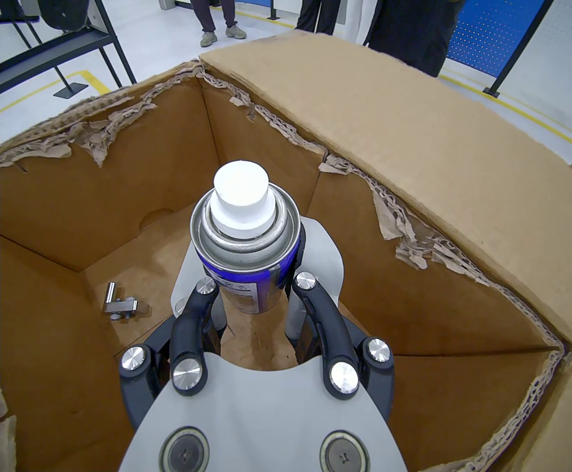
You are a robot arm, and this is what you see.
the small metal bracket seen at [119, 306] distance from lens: 21.3 cm
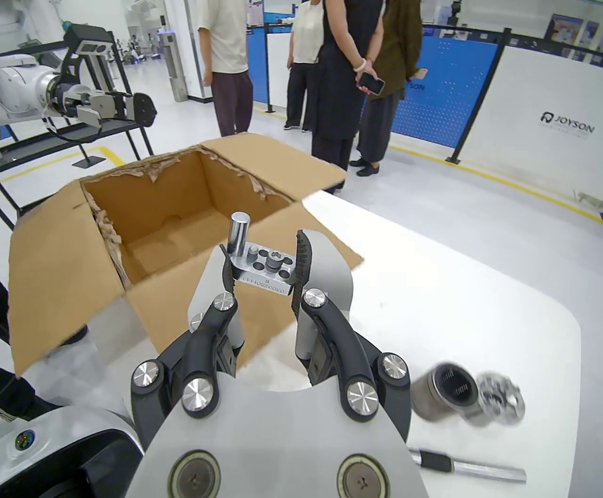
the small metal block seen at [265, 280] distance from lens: 11.6 cm
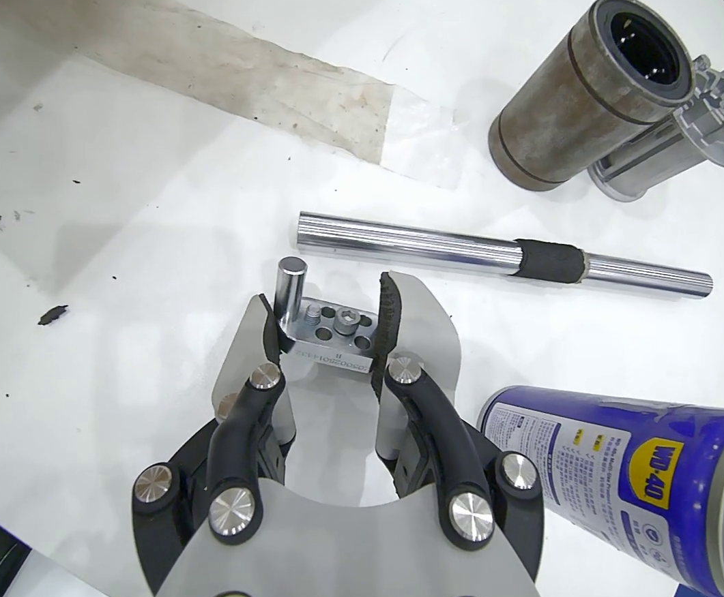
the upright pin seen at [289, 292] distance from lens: 10.6 cm
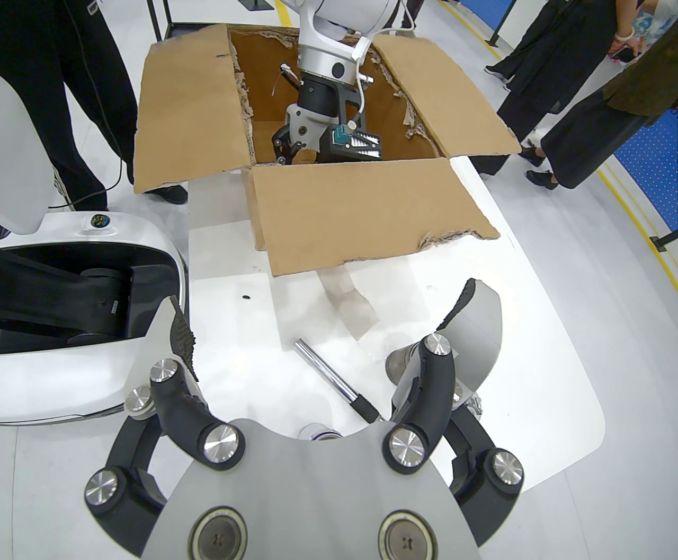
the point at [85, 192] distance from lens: 84.4 cm
